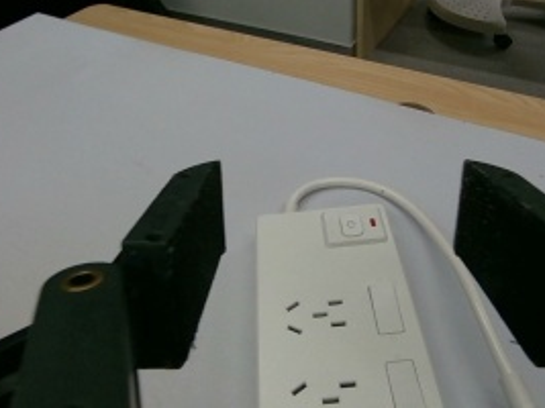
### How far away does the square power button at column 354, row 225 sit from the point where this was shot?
The square power button at column 354, row 225 sits about 10.9 in away.

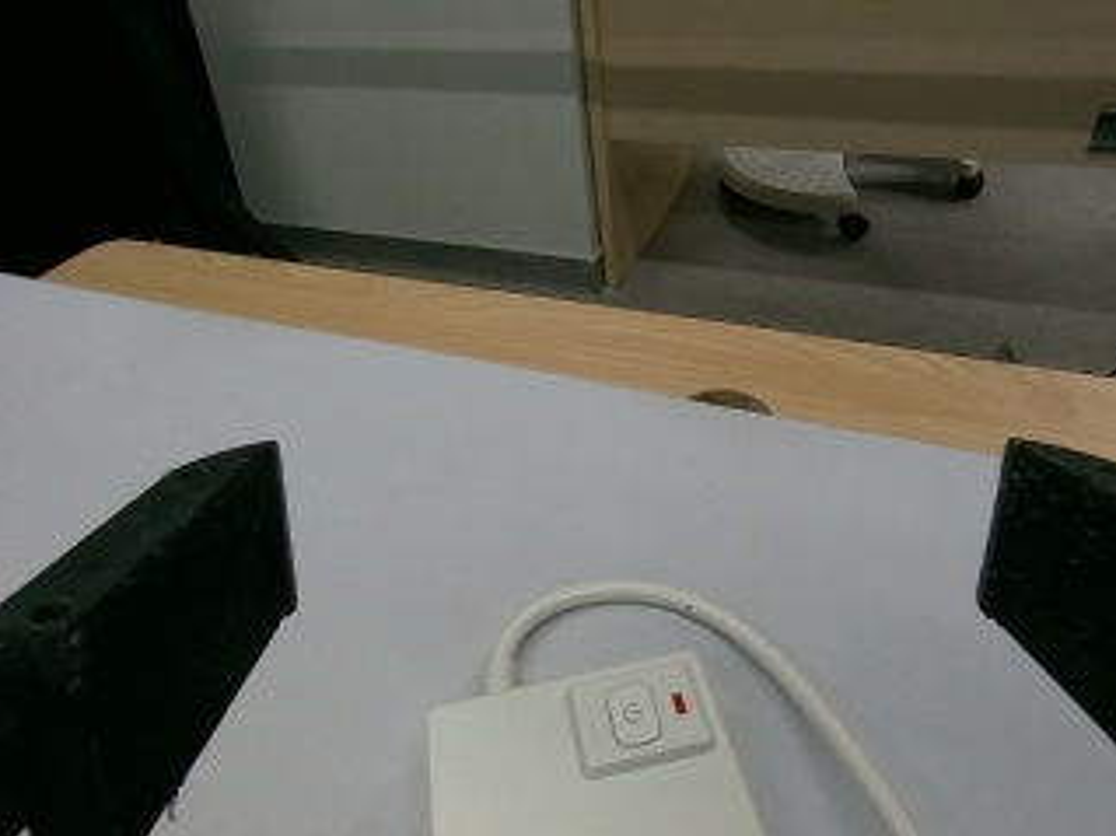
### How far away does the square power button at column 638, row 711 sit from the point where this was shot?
The square power button at column 638, row 711 sits about 8.5 in away.

